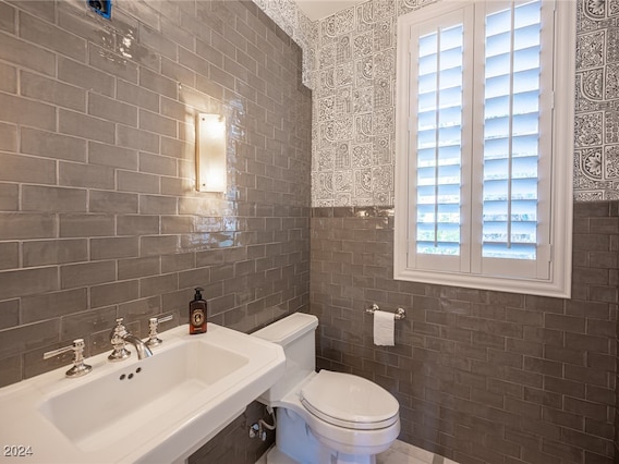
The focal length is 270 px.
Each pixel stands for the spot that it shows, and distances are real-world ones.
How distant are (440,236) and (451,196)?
0.82 ft

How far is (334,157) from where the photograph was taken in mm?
2010

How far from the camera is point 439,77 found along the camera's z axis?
5.25 feet

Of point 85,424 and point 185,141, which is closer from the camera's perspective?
point 85,424

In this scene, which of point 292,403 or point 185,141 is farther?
point 292,403

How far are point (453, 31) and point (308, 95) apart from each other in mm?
991

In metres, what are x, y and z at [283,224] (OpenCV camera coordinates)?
(-0.17, -0.05, 1.85)

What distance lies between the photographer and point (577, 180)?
130 centimetres

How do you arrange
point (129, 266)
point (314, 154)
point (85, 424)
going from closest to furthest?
point (85, 424) → point (129, 266) → point (314, 154)

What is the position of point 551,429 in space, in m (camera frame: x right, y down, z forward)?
(1.29, 1.05, 1.39)

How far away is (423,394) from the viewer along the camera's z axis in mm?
1712

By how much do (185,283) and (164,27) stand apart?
1097 mm

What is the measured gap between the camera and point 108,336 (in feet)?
3.29

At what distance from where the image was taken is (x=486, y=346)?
5.00ft

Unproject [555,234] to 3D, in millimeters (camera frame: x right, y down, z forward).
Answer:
(1263, 14, 1338)

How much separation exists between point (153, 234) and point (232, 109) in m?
0.78

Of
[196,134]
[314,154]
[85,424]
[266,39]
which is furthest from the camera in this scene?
[314,154]

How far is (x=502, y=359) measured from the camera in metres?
1.48

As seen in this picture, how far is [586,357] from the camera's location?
4.29 ft

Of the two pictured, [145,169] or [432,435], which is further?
[432,435]

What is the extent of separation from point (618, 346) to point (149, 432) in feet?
6.41

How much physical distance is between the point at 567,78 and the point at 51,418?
241 centimetres

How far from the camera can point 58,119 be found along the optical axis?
0.88 metres
